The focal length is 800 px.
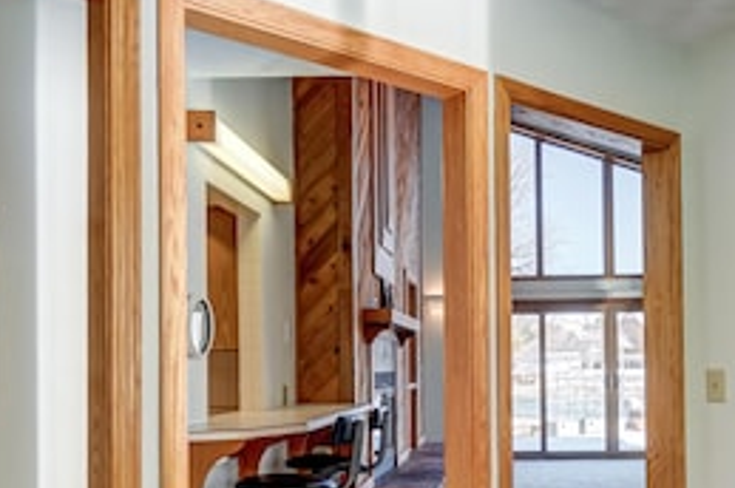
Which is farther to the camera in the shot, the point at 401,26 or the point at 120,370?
the point at 401,26

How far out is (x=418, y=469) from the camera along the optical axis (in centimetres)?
636

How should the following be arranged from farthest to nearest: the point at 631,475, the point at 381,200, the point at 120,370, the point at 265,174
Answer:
the point at 631,475 → the point at 381,200 → the point at 265,174 → the point at 120,370

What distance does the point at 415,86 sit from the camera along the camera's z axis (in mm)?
2295

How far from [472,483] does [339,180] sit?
3.25 meters

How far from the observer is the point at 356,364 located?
208 inches

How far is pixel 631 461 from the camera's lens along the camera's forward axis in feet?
33.1

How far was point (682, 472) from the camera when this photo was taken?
105 inches

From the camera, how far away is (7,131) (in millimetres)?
2791

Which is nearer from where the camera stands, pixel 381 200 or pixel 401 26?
pixel 401 26

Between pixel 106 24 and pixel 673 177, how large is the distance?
6.41 feet

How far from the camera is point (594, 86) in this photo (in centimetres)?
267

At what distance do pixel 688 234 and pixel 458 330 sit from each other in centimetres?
112

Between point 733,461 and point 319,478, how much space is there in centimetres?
176

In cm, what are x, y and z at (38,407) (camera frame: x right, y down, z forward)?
(-101, 53, 270)

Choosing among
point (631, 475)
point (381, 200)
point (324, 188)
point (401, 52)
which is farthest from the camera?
point (631, 475)

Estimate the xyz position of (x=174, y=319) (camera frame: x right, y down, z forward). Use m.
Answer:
(-0.38, 0.17, 1.76)

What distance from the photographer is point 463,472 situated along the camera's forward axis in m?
2.17

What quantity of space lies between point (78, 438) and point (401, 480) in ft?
10.9

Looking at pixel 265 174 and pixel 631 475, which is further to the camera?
pixel 631 475

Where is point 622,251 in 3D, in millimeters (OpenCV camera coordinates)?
(3671, 104, 11074)

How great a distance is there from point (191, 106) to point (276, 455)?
6.30 feet

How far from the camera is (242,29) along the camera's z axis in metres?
1.98
